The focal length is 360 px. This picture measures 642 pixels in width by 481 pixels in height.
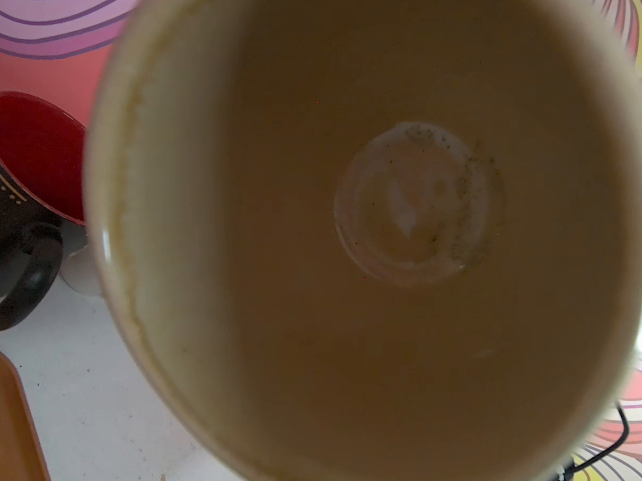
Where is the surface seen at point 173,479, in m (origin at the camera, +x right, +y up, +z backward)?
(-0.145, -0.222, -0.353)

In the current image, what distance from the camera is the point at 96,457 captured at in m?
0.303

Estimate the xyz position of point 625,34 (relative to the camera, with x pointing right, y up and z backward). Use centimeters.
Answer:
(54.8, 34.4, -61.3)

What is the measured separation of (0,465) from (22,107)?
9.07 inches

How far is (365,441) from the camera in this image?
7.2 cm

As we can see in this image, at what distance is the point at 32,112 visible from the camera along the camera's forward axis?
0.947 ft

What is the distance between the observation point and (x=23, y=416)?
0.266 metres

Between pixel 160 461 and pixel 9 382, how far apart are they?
14.9 centimetres

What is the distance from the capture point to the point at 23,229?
250 mm

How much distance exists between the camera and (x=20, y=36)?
39.4cm

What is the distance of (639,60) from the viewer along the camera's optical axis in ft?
1.968

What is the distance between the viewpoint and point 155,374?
0.062 m

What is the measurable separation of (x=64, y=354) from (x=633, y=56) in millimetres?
918

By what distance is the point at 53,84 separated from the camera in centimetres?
44.6

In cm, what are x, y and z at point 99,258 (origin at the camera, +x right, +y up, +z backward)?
(-3.6, -0.3, -6.2)
